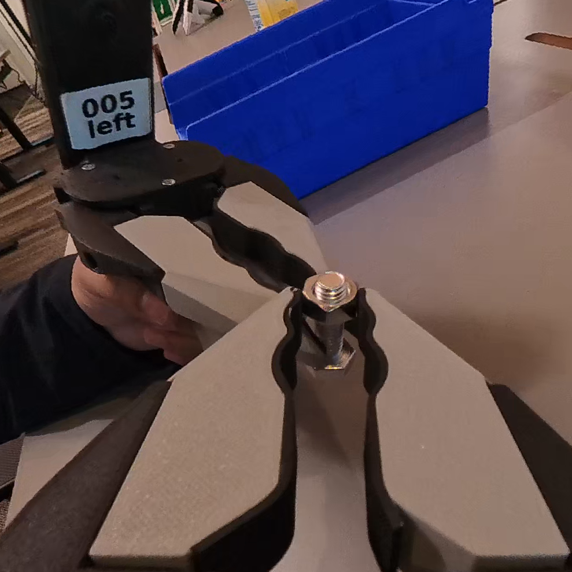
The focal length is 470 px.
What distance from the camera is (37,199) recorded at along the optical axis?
11.905ft

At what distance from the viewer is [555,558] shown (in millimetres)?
56

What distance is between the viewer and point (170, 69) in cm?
116.2

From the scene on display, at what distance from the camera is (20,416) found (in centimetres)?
33.1

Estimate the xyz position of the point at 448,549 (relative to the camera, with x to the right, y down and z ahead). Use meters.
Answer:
(0.023, 0.037, 0.059)

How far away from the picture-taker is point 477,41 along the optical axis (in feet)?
1.350

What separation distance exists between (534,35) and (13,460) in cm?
74.1

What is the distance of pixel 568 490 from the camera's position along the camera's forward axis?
0.065 m

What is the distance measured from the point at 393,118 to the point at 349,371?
10.35 inches

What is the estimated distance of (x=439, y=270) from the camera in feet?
0.997

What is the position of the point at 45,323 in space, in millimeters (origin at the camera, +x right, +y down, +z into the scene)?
(-150, 28, 315)

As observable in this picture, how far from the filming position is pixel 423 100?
16.85 inches

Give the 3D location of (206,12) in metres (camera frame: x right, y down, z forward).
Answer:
(-0.216, -0.790, 1.512)

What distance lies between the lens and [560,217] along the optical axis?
0.979 feet
